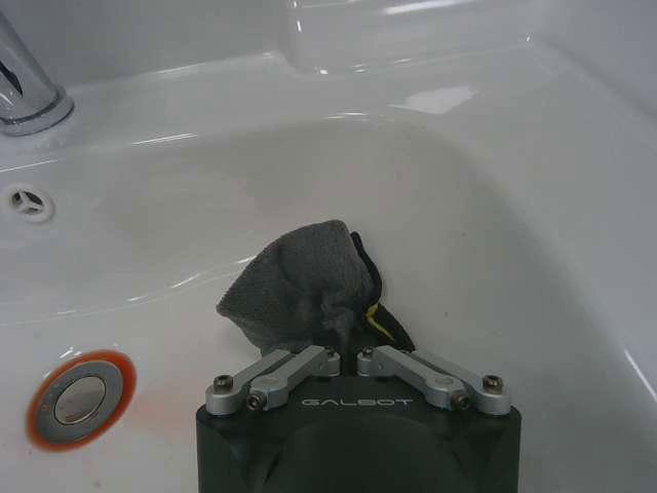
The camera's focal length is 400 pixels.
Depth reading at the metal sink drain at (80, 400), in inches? Somewhere near 10.9 in.
